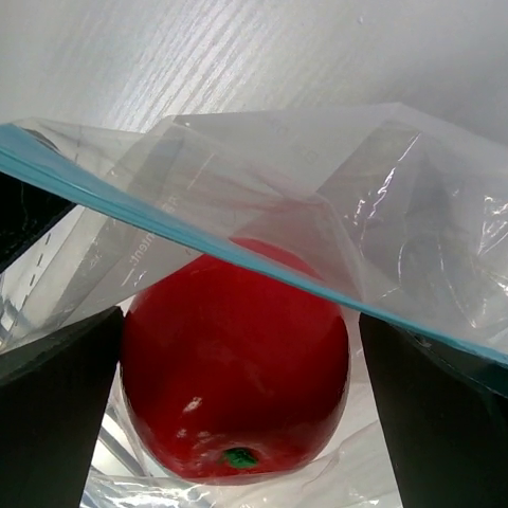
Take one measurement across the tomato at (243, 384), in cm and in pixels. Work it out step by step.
Real size ≈ 6.9 cm
Edge pixels: (123, 341), (339, 419)
Size in pixels = √((339 - 123)² + (419 - 341)²) = 230 px
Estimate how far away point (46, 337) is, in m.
0.108
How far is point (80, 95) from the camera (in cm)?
18.0
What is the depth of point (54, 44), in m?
0.178
